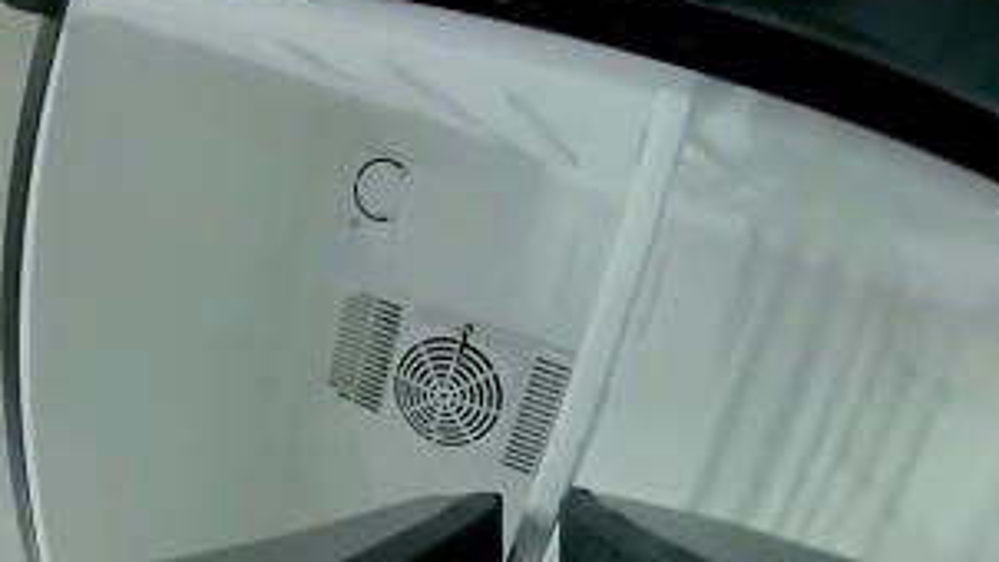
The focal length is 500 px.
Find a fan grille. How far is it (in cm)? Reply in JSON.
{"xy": [448, 395], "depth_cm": 34.5}
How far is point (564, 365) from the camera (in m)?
0.33
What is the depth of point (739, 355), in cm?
30.1
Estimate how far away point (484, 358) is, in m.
0.34
